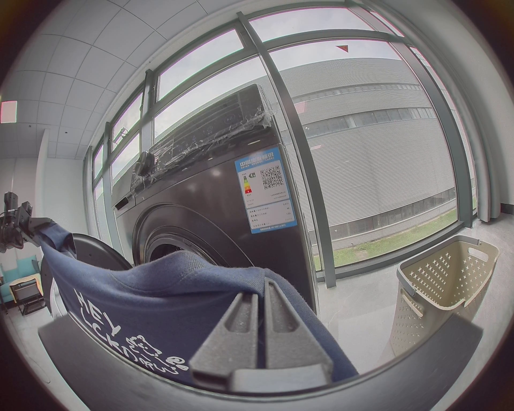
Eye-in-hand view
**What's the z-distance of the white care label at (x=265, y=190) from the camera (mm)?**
192 millimetres

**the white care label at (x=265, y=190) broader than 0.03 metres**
yes

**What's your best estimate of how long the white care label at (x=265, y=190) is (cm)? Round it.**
11 centimetres

